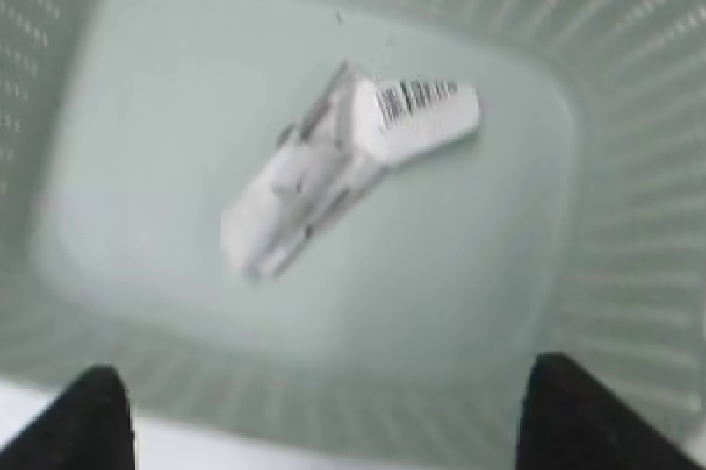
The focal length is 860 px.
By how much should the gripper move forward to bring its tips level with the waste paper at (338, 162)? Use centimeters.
15.6

